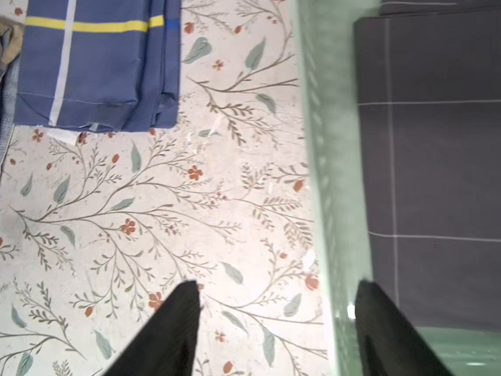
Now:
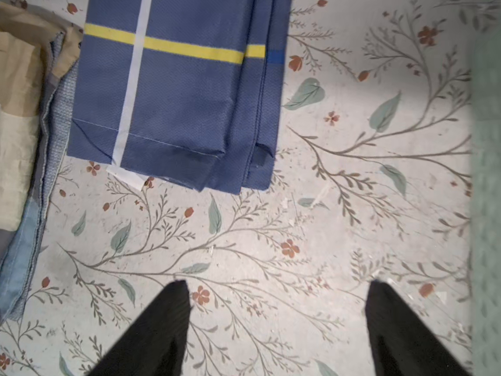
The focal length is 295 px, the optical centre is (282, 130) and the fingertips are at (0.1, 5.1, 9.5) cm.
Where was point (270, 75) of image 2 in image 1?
[170, 38]
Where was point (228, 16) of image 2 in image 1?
out of view
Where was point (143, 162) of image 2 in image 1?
[74, 118]
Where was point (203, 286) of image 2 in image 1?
[129, 218]
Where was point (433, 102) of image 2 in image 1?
[288, 41]
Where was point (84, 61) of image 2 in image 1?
[26, 46]
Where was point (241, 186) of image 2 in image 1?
[152, 127]
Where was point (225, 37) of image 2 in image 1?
[132, 12]
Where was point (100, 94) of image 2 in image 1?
[39, 70]
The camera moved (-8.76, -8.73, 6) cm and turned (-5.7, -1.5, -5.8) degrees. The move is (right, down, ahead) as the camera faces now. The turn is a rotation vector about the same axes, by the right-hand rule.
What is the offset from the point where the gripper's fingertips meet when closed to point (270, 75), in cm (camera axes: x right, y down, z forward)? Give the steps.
Same point in image 1: (170, 38)
Lens distortion: small
With the camera's turn undone = (170, 38) rotated by (5.7, 1.5, 5.8) degrees = (186, -5)
Shift in x = 186 - 270 = -84 px
Pixels from centre = 186 - 282 = -96 px
Depth = (focal length * move right - pixels from centre * move ahead) / shift = (295 * (-8.76) - (-96) * 6) / (-84) = (-2584.2 - (-576)) / (-84) = -2008.2 / (-84) = 23.9 cm
Right of the camera ~ -0.9 cm
Down from the camera ~ -4.2 cm
Offset = (right, down, depth) - fingertips = (-0.9, -4.2, 23.9) - (0.1, 5.1, 9.5) = (-1.0, -9.3, 14.4) cm
If I closed now, would that point be between the fingertips? no
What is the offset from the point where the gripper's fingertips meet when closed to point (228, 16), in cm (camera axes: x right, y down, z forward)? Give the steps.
Same point in image 1: out of view, so can't triangulate
Depth ~ 23.0 cm
Right of the camera ~ -4.2 cm
Down from the camera ~ -8.3 cm
Offset = (right, down, depth) - fingertips = (-4.2, -8.3, 23.0) - (0.1, 5.1, 9.5) = (-4.3, -13.4, 13.5) cm
If I closed now, would that point be between the fingertips? no
